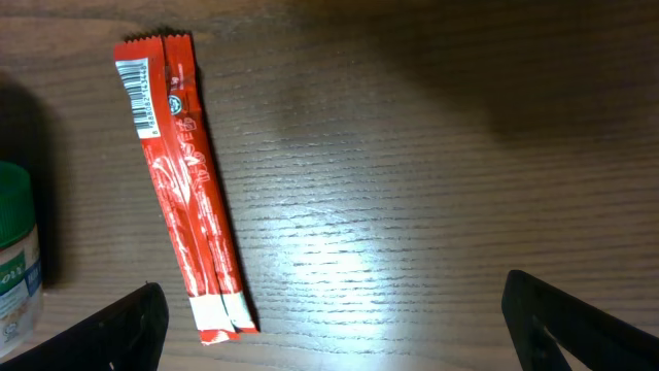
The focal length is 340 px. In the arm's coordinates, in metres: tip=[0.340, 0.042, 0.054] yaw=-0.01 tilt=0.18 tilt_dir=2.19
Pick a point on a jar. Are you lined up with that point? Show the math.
Jar: pixel (22, 295)
Spot straight below the gripper: (342, 220)
Error right in the picture ≈ -0.152 m
Error up in the picture ≈ -0.036 m
Picture right, in the arm's axes = (cos(yaw), sin(yaw)) = (cos(-0.01), sin(-0.01)) = (1.000, -0.010)
Picture up, in the arm's axes = (-sin(yaw), cos(yaw)) = (0.010, 1.000)
Move = error right · picture right + error up · picture up = -0.152 · (1.000, -0.010) + (-0.036) · (0.010, 1.000) = (-0.152, -0.034) m
New position = tip + move = (0.340, 0.042) + (-0.152, -0.034) = (0.188, 0.008) m
Distance to move = √((-0.152)² + (-0.034)²) = 0.156 m
Lined up (within 0.02 m)? 0.156 ≥ 0.02, so no
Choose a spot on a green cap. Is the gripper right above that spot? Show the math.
Green cap: pixel (16, 205)
Spot straight below the gripper: (342, 220)
Error right in the picture ≈ -0.147 m
Error up in the picture ≈ 0.009 m
Picture right, in the arm's axes = (cos(yaw), sin(yaw)) = (cos(-0.01), sin(-0.01)) = (1.000, -0.010)
Picture up, in the arm's axes = (-sin(yaw), cos(yaw)) = (0.010, 1.000)
Move = error right · picture right + error up · picture up = -0.147 · (1.000, -0.010) + 0.009 · (0.010, 1.000) = (-0.147, 0.010) m
New position = tip + move = (0.340, 0.042) + (-0.147, 0.010) = (0.193, 0.052) m
Distance to move = √((-0.147)² + 0.010²) = 0.147 m
Lined up (within 0.02 m)? 0.147 ≥ 0.02, so no
